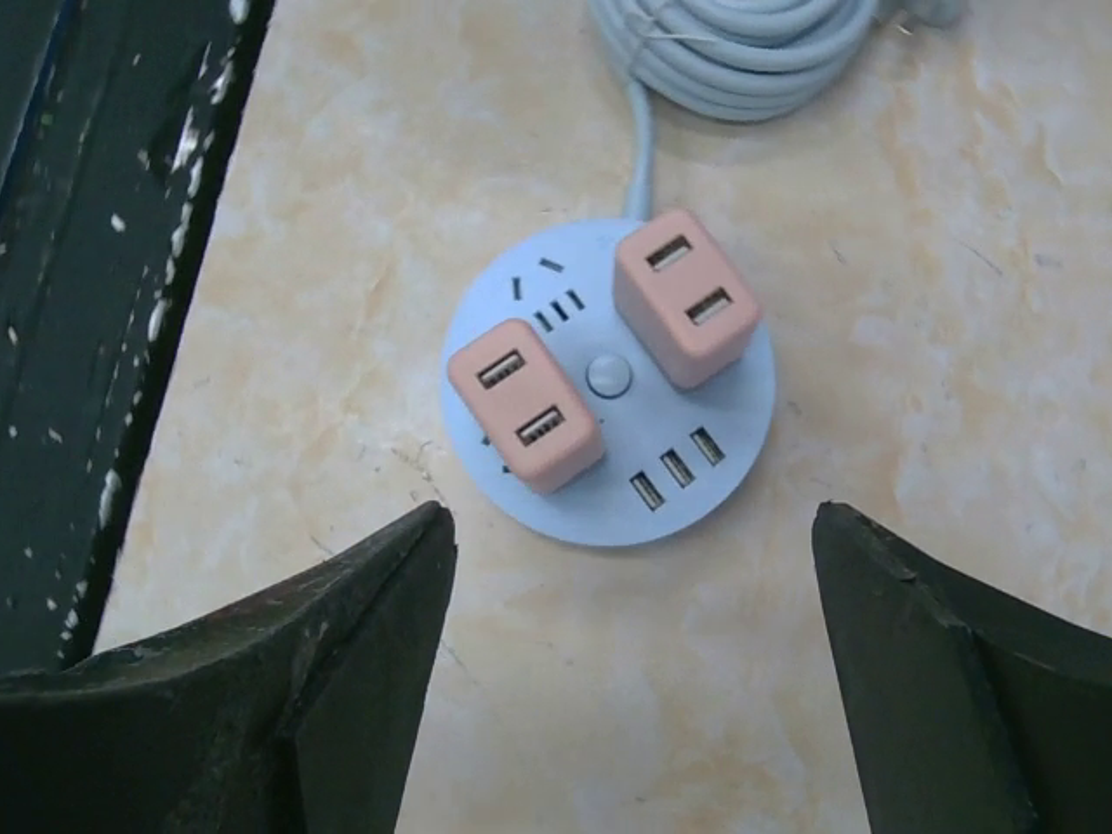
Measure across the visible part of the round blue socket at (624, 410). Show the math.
Real span ≈ 10.7 cm
Edge pixels: (469, 287), (730, 495)
Apparent span = sqrt((730 - 469)^2 + (495 - 287)^2) = 334 px
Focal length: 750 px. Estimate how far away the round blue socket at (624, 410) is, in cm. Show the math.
Depth = focal length * real span / apparent span = 750 * 10.7 / 334 = 24.0 cm
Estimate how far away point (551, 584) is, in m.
0.26
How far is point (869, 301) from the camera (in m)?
0.28
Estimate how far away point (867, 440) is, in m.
0.27
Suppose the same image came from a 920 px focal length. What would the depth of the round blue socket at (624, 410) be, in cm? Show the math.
Depth = focal length * real span / apparent span = 920 * 10.7 / 334 = 29.5 cm
